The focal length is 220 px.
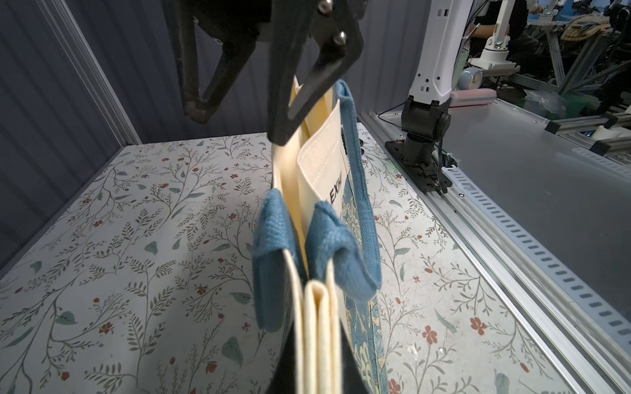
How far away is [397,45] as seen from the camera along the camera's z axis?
2.182 ft

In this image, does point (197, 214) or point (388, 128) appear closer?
point (197, 214)

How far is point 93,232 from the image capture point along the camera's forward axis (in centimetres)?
39.5

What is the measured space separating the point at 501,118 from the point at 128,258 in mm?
1039

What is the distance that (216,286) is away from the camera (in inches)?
12.46

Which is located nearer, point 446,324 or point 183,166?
point 446,324

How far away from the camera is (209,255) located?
0.355m

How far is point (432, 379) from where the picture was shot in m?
0.236

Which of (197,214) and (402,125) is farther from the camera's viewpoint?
(402,125)

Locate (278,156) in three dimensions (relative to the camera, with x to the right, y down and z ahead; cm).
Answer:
(-1.8, -1.8, 10.6)

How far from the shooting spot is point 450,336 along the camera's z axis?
266mm

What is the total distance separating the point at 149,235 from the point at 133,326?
0.505 feet

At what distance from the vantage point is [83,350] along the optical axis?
26.0 centimetres

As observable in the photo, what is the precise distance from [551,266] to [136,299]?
1.973 feet

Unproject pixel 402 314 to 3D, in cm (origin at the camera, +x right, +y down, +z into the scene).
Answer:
(11.2, 14.3, 28.6)

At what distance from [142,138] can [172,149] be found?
185 mm

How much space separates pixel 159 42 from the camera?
566 mm

